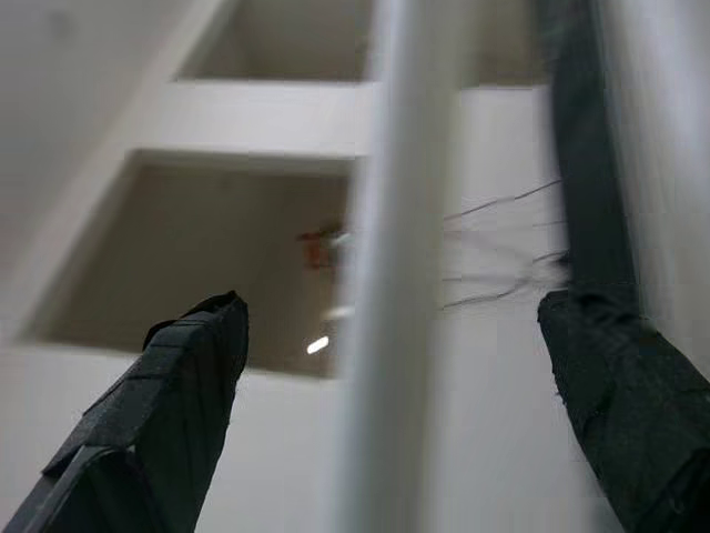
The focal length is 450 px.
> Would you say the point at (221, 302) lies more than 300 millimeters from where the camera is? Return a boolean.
False
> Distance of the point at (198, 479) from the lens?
75 millimeters, roughly.
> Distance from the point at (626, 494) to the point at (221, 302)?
They're about 88 millimeters apart.
